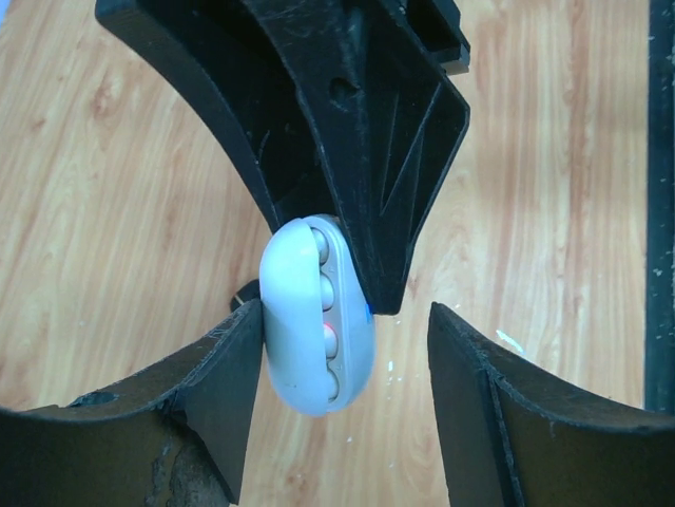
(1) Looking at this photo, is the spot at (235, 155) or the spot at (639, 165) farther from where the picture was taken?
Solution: the spot at (639, 165)
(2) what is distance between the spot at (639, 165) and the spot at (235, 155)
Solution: 42.0 centimetres
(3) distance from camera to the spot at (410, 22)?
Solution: 14.5 centimetres
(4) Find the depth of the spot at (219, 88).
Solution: 13.5 centimetres
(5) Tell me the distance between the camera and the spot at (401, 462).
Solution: 37.4 centimetres
